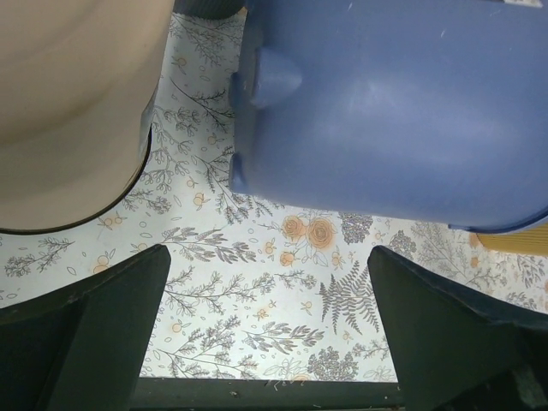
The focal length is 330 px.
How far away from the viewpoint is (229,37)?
38.7cm

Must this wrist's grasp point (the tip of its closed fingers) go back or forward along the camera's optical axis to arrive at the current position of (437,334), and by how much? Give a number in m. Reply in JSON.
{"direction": "back", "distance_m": 0.060}

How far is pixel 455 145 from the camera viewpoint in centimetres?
22.0

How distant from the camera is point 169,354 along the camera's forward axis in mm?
336

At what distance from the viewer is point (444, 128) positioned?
0.709ft

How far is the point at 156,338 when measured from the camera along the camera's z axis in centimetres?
33.1

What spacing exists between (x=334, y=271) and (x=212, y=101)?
0.258m

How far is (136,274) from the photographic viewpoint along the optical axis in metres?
0.116

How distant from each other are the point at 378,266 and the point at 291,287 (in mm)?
276

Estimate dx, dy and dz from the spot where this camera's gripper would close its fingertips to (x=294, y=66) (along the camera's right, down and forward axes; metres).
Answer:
(0.015, -0.106, 0.053)

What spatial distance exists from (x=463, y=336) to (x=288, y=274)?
33.1cm

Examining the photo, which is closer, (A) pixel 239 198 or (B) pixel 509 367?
(B) pixel 509 367

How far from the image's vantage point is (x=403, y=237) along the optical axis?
49.4 centimetres

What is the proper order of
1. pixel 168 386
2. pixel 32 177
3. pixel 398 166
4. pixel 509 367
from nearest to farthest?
pixel 509 367 < pixel 32 177 < pixel 398 166 < pixel 168 386

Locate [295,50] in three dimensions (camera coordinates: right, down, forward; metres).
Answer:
(0.012, -0.097, 0.201)

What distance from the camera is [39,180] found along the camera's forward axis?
0.135 m

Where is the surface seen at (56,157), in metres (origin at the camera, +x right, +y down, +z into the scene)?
(-0.078, -0.019, 0.117)

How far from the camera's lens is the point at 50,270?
0.295m

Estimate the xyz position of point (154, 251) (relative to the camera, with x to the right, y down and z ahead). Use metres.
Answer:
(-0.049, 0.017, 0.134)

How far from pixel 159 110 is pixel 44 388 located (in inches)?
12.62

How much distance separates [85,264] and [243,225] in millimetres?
162

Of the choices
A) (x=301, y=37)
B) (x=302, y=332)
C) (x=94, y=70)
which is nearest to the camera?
(x=94, y=70)

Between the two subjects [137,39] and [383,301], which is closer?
[137,39]

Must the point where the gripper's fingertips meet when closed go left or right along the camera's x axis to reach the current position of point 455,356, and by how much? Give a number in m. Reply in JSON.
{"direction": "right", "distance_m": 0.048}

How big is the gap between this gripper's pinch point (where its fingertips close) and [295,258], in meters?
0.265

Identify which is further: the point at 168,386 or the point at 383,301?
the point at 168,386
